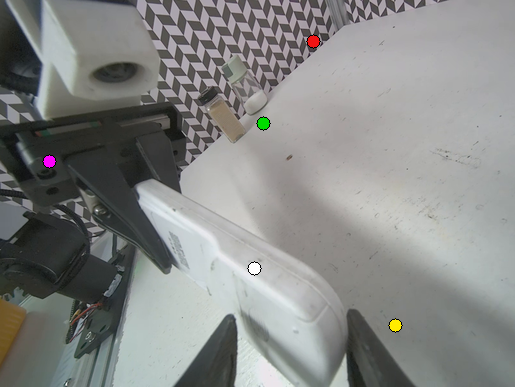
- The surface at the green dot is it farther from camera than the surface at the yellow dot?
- yep
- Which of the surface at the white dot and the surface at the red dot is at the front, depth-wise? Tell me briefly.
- Going with the surface at the white dot.
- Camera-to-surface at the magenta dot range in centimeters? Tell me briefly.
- Roughly 12.8cm from the viewpoint.
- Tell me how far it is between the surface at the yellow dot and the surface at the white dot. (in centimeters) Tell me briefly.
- Looks like 11.5cm.
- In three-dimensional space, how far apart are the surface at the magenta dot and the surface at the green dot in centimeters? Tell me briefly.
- That's roughly 40.5cm.
